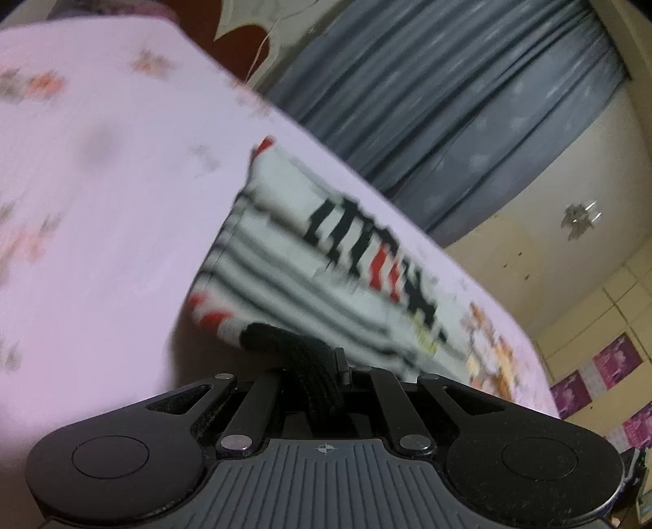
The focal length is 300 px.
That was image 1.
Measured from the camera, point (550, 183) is 1.6 metres away.
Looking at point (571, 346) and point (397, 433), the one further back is point (571, 346).
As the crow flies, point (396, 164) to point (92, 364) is 1.8 metres.
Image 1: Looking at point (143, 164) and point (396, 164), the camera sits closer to point (143, 164).
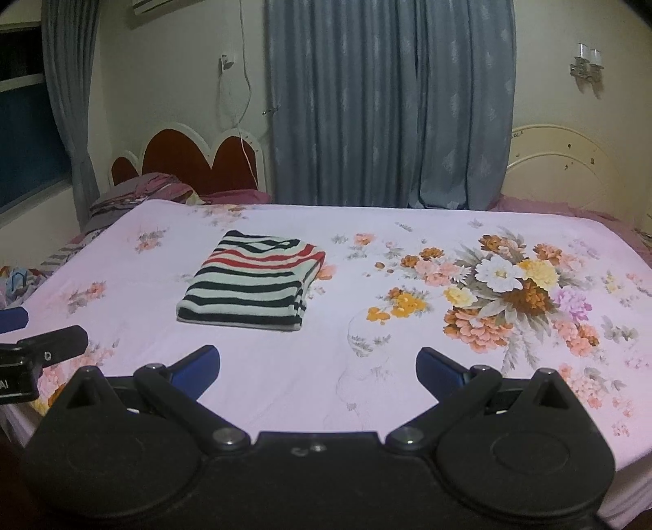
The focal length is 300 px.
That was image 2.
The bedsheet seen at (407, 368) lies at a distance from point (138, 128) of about 2.5 metres.
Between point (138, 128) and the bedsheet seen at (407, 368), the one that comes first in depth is the bedsheet seen at (407, 368).
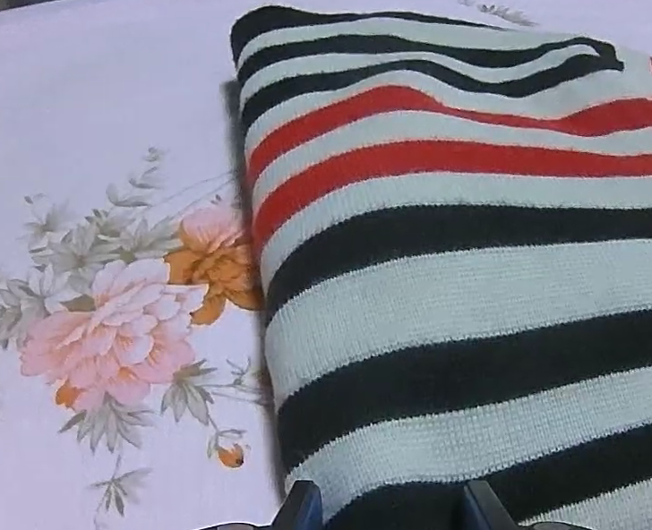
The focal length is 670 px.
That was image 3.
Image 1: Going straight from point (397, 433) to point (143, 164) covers 0.3 metres.
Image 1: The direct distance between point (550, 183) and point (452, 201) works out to 0.8 metres.
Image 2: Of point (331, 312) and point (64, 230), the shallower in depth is point (331, 312).
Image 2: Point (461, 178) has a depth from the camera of 1.7 metres.
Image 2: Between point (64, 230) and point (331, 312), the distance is 2.3 metres.
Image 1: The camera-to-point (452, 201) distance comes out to 1.8 metres.
